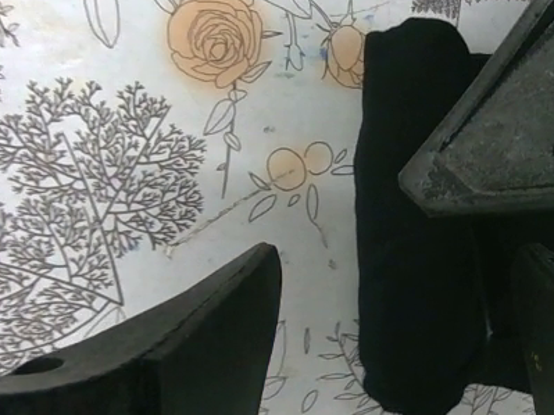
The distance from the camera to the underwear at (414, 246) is 0.145 metres.
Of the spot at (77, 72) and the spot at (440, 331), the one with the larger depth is the spot at (77, 72).
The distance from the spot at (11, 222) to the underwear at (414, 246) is 0.108 metres.
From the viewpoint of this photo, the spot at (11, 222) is 0.177 metres away.
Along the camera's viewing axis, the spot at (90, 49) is 0.174 metres out.
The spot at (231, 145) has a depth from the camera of 0.179 metres.
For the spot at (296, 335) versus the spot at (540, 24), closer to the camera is the spot at (540, 24).
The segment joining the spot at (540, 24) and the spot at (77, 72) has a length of 0.122 metres.
